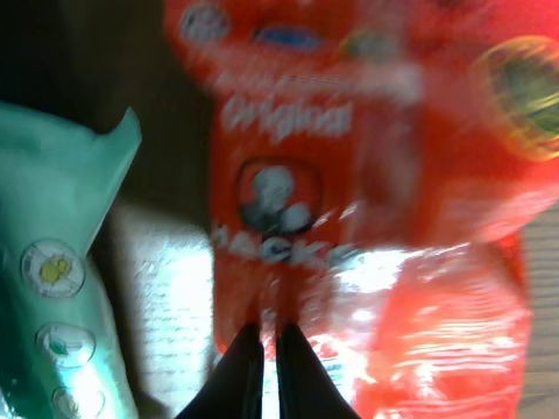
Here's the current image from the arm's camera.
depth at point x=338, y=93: 7.6 centimeters
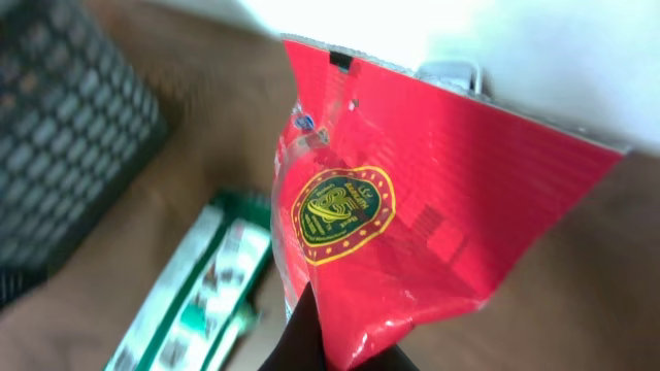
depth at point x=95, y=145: 42.8 centimeters
